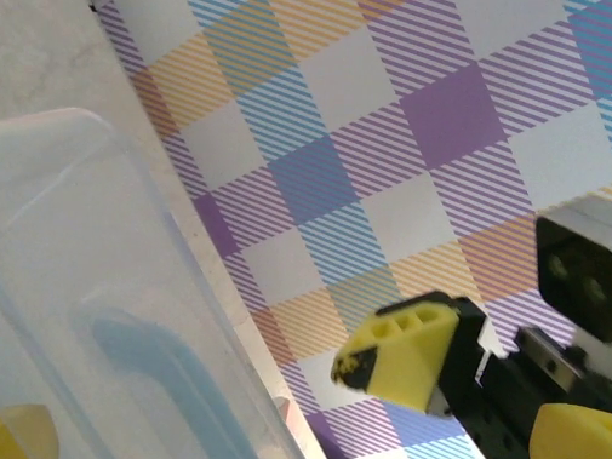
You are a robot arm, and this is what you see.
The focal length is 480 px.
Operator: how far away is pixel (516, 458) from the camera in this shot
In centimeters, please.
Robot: 20.6 cm
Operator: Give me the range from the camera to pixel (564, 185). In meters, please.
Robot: 0.522 m
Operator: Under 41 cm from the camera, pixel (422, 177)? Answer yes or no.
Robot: No
